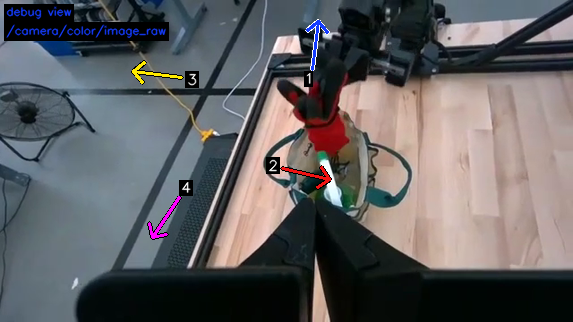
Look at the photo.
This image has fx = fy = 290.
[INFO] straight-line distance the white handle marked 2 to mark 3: 9.2 ft
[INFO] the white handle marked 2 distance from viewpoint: 1.4 ft
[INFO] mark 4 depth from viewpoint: 5.4 ft
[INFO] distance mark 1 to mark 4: 6.6 ft
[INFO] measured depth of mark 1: 7.7 ft
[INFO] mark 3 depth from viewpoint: 8.6 ft
